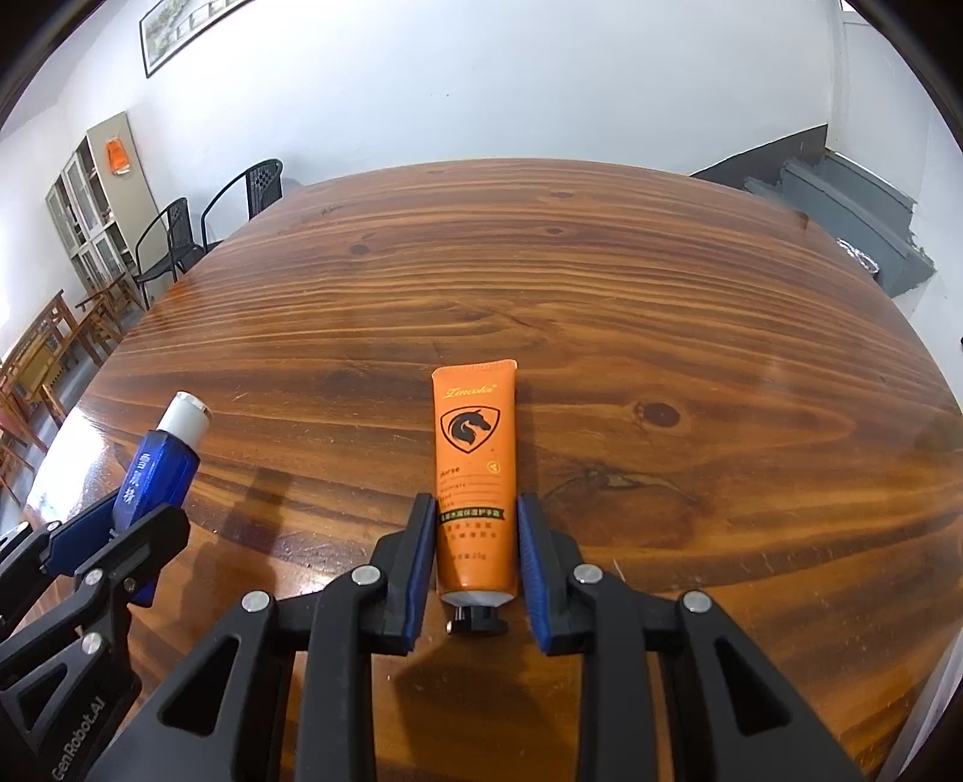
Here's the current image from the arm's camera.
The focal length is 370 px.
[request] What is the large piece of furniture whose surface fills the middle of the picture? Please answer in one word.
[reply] Table
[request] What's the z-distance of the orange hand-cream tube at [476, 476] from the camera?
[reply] 119 mm
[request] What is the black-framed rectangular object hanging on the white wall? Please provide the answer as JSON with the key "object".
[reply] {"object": "picture"}
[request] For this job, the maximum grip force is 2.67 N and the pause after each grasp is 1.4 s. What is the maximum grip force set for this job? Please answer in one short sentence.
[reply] The maximum grip force is 2.67 N.
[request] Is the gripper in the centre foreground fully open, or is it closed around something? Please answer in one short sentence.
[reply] The gripper is closed around an object.
